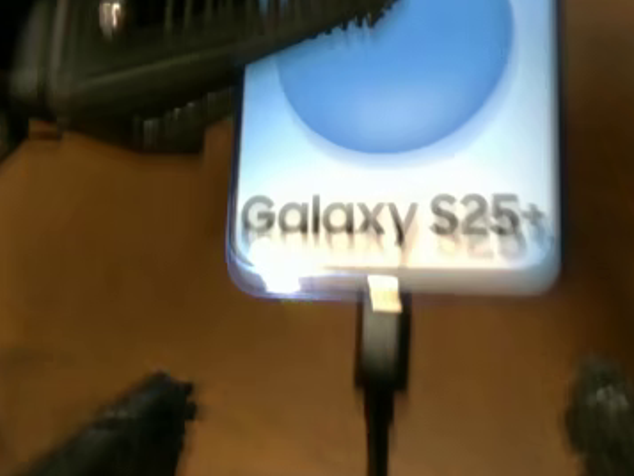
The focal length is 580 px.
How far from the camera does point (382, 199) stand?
0.393 ft

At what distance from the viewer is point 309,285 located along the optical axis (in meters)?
0.123

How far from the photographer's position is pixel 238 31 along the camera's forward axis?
12.5cm

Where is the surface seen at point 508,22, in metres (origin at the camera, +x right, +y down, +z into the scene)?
(0.040, -0.045, 0.115)

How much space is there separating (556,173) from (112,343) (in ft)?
1.130

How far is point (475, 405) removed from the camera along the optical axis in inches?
11.50

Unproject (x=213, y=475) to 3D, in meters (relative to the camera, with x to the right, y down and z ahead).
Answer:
(-0.055, 0.129, 0.325)

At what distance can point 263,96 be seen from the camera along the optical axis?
0.132 m

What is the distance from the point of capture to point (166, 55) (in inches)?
4.89

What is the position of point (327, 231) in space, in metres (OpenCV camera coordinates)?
(0.003, -0.001, 0.123)

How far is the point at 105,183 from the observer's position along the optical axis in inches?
18.38

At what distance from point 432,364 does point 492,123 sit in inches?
8.54

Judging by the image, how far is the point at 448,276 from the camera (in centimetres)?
11.4

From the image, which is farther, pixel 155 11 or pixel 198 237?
pixel 198 237

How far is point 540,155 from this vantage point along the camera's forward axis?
0.111 m

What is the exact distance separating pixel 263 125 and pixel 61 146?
1.427 ft

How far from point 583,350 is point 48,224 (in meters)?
0.396

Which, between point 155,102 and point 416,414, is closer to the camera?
point 155,102

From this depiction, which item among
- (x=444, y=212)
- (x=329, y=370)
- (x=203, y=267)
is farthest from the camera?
(x=203, y=267)

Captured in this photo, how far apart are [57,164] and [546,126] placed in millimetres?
470

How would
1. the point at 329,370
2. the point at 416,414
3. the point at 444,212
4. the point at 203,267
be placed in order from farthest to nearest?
1. the point at 203,267
2. the point at 329,370
3. the point at 416,414
4. the point at 444,212

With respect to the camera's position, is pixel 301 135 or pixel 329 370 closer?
pixel 301 135

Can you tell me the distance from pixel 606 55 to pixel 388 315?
1.077 ft
